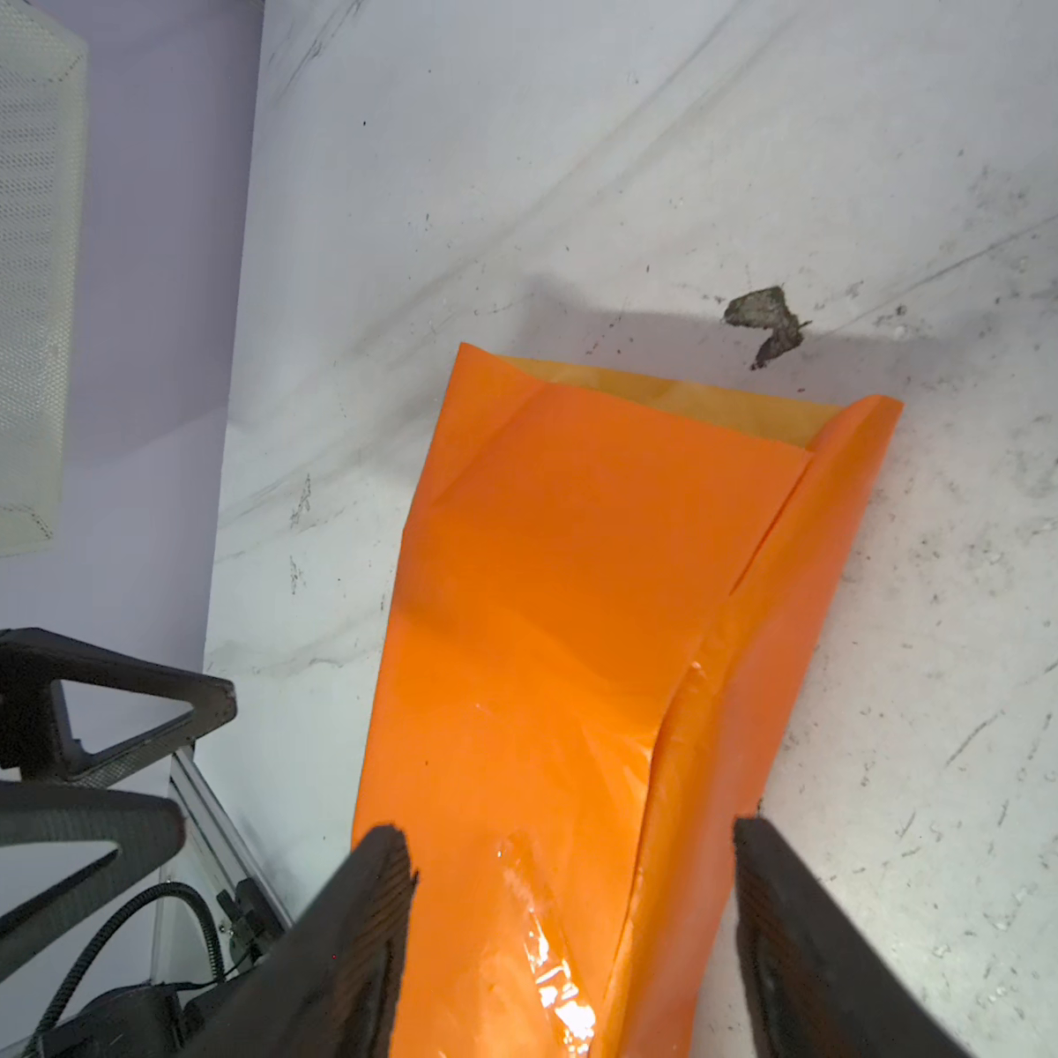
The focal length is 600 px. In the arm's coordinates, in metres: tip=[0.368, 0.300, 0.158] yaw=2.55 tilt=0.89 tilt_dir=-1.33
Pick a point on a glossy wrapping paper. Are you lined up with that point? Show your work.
Glossy wrapping paper: at (634, 519)
Going straight down, the gripper lands at: (847, 709)
Gap right in the picture: about -0.037 m
Gap up in the picture: about 0.056 m
Picture right, in the arm's axes = (cos(yaw), sin(yaw)) = (cos(2.55), sin(2.55)) = (-0.830, 0.558)
Picture up, in the arm's axes = (-sin(yaw), cos(yaw)) = (-0.558, -0.830)
Move = gap right * picture right + gap up * picture up = -0.037 * (-0.830, 0.558) + 0.056 * (-0.558, -0.830) = (-0.001, -0.067) m
New position = tip + move = (0.368, 0.300) + (-0.001, -0.067) = (0.367, 0.233) m
Length of the move = sqrt((-0.001)^2 + (-0.067)^2) = 0.067 m
Lined up (within 0.02 m)? 0.067 >= 0.02, so no
